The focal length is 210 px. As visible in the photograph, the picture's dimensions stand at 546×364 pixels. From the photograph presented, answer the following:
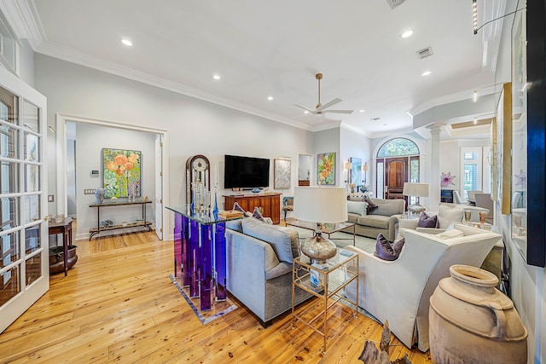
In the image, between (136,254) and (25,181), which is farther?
(136,254)

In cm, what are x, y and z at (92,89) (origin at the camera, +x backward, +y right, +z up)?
(-347, -296, 152)

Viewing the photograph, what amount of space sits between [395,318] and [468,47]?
3.77 m

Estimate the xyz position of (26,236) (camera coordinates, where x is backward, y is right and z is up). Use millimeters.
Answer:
(-2203, -2558, -568)

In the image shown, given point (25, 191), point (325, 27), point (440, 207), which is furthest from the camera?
point (440, 207)

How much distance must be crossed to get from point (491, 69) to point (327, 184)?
4.91m

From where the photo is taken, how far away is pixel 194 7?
2.39 m

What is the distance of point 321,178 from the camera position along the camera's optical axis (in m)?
7.64

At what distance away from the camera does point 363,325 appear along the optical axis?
1947 mm

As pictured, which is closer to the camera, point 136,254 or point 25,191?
point 25,191

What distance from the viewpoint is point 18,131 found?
212 cm

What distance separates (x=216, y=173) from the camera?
16.5 feet

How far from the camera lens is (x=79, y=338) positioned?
5.83 feet

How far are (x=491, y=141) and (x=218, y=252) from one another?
142 inches

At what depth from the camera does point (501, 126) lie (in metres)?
1.95

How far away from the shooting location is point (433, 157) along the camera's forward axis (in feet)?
17.2

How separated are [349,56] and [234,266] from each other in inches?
136

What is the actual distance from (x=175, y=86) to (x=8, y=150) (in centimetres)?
288

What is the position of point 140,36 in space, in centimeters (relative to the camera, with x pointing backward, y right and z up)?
(-287, -180, 198)

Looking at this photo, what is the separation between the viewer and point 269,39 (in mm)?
2916

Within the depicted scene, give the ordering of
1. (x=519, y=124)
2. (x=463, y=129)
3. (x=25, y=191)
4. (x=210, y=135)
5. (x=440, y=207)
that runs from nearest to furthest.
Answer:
(x=519, y=124)
(x=25, y=191)
(x=440, y=207)
(x=210, y=135)
(x=463, y=129)

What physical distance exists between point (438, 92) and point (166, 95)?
5.71 metres

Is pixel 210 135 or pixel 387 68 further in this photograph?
pixel 210 135
